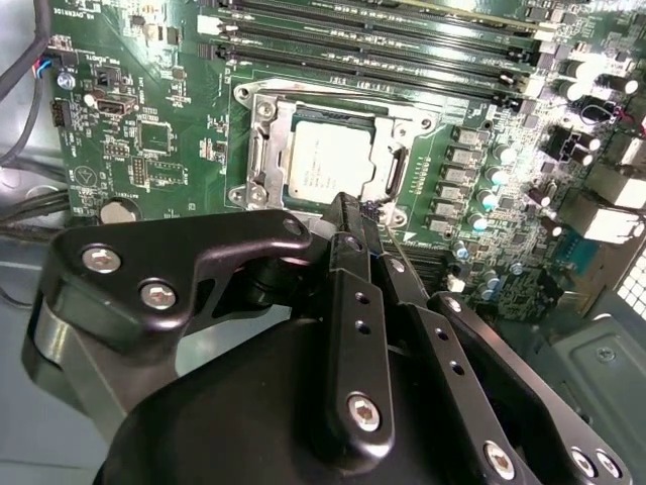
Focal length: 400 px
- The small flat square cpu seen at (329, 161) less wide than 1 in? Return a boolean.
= False
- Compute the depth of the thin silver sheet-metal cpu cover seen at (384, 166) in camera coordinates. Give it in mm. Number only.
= 210
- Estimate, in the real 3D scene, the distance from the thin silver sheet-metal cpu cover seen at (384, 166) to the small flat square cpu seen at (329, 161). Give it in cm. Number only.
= 2.9
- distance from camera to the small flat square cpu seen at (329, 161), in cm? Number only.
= 20.8
